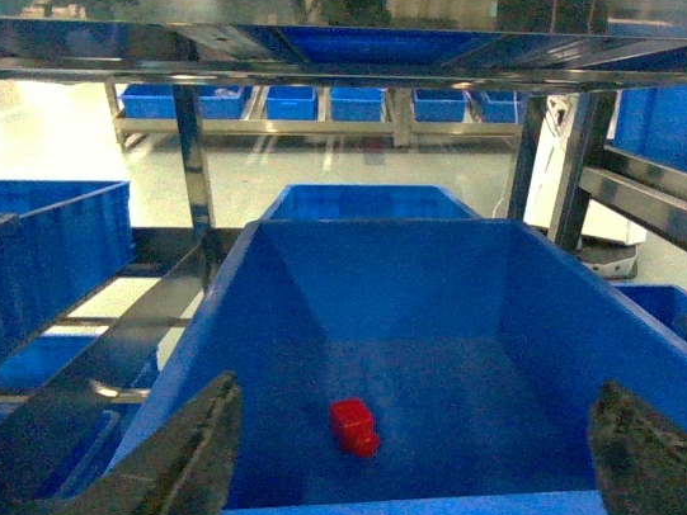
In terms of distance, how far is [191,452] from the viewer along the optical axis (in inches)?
3.03

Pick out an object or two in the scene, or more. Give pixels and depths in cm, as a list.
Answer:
- red block (353,426): 47.2 cm
- blue crate (666,381): 33.9 cm

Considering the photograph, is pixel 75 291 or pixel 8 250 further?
pixel 75 291

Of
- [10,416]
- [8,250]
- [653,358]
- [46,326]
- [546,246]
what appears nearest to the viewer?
[653,358]

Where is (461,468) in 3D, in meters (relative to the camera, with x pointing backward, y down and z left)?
(-0.467, 0.199, -0.111)

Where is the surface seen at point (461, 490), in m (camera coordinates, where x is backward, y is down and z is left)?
(-0.444, 0.209, -0.106)

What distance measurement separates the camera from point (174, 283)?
2.903 feet

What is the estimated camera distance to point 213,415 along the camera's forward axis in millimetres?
84

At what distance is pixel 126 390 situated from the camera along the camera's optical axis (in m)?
0.70

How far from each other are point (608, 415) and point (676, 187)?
2.700 feet

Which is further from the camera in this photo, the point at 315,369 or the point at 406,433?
the point at 315,369

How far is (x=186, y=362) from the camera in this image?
12.49 inches

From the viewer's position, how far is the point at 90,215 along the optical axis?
0.92m

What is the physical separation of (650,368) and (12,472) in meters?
0.53

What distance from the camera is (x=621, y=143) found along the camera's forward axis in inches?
38.59

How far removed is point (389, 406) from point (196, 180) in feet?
2.17

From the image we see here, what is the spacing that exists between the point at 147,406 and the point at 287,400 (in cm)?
30.7

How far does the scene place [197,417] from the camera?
83mm
